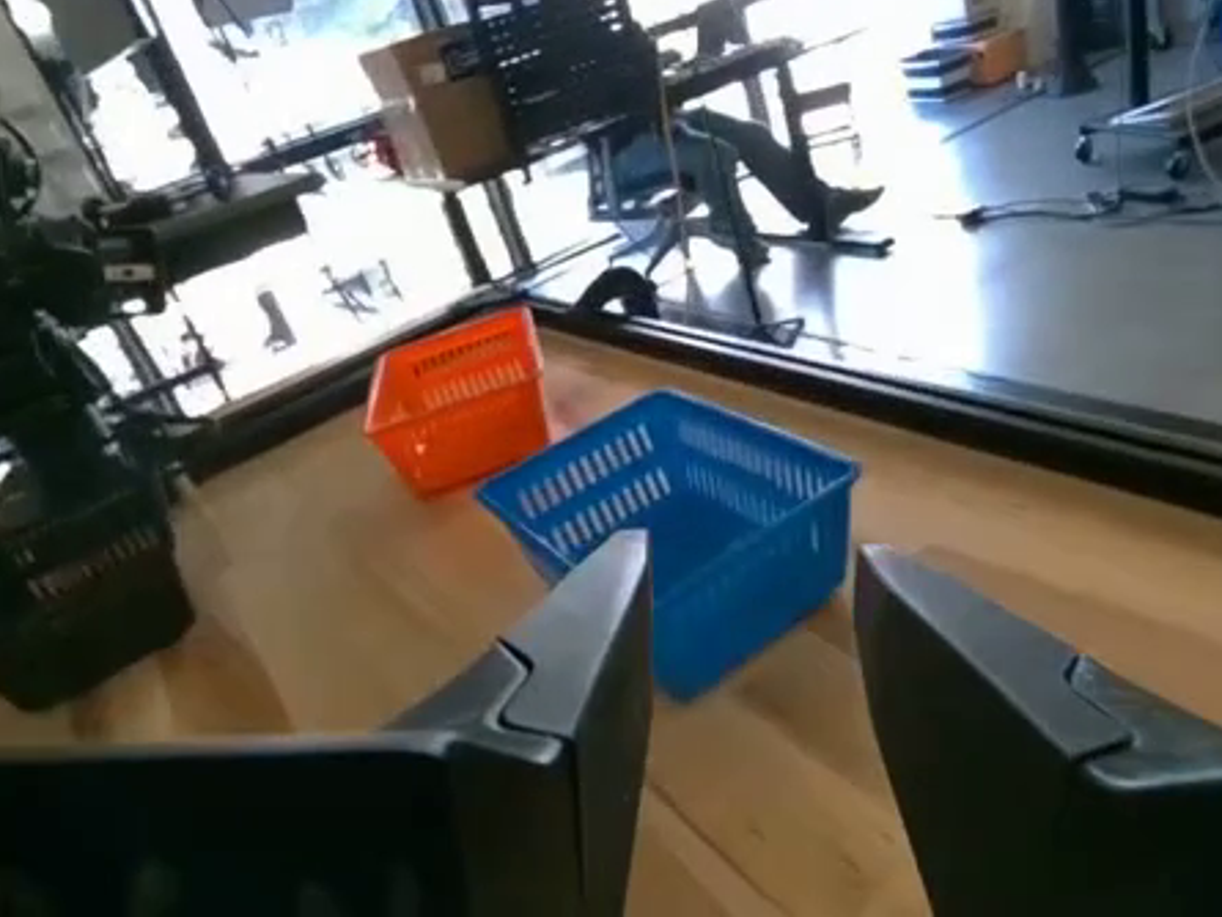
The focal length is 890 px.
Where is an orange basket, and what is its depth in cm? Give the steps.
Location: (451, 413)
Edge pixels: (370, 437), (540, 376)
Apparent size = √((540 - 370)² + (437 - 376)²) = 181 px
Real size ≈ 10.5 cm
Distance from the camera = focal length · real size / apparent size = 890 · 10.5 / 181 = 51.6 cm
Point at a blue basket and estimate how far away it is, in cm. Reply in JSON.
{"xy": [671, 468], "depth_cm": 45.4}
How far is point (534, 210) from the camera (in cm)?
376.3
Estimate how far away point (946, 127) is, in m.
4.588
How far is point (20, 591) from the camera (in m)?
0.538
